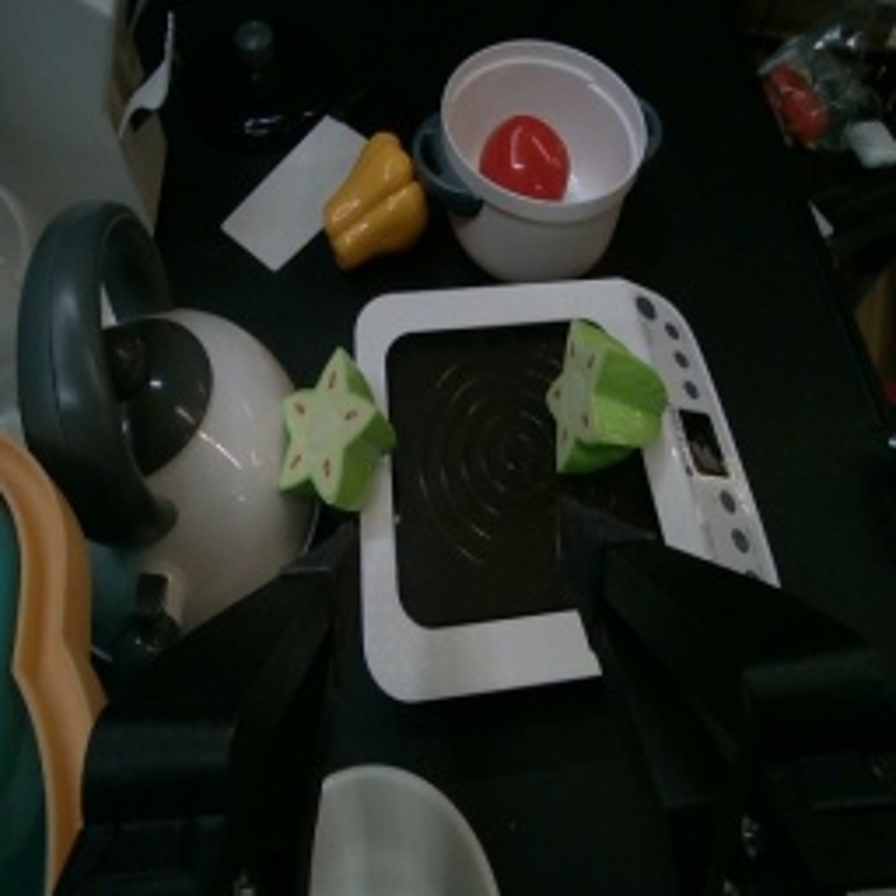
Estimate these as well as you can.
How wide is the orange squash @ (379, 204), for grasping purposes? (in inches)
The orange squash @ (379, 204): about 2.2 in.
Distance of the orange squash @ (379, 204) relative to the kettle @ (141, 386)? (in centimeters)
About 16.1 cm apart.
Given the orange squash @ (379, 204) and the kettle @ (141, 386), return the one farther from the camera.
Probably the orange squash.
